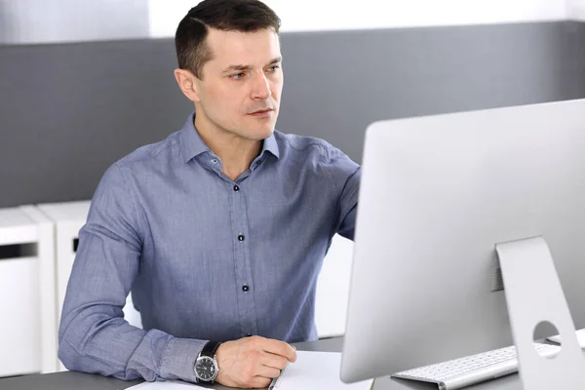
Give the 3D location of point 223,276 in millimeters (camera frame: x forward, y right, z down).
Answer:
(2162, -156, 184)

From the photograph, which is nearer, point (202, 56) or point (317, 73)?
point (202, 56)

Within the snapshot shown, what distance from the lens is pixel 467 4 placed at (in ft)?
12.7

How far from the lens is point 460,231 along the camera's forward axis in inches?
56.3

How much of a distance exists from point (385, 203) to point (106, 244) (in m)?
0.84

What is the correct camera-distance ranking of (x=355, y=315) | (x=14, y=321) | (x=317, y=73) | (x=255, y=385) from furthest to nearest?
(x=317, y=73) → (x=14, y=321) → (x=255, y=385) → (x=355, y=315)

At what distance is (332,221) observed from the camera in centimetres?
230

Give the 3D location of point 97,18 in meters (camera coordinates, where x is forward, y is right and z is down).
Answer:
(3.34, -0.68, -0.62)

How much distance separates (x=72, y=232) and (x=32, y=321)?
0.31 m

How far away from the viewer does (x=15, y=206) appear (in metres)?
3.34

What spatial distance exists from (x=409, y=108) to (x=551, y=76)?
2.20ft

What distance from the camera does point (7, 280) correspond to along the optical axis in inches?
118

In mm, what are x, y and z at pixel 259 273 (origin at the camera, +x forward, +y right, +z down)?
(2188, -75, 180)

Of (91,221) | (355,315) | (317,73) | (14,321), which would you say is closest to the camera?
(355,315)

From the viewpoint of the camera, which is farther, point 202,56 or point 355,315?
point 202,56

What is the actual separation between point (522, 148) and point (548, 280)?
22 centimetres

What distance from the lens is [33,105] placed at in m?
3.30

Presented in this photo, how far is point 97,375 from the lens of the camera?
72.7 inches

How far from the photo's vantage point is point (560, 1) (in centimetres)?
400

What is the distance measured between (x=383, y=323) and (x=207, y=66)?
934mm

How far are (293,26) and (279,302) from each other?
5.39 feet

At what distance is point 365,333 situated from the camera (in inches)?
55.3

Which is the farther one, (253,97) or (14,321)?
(14,321)
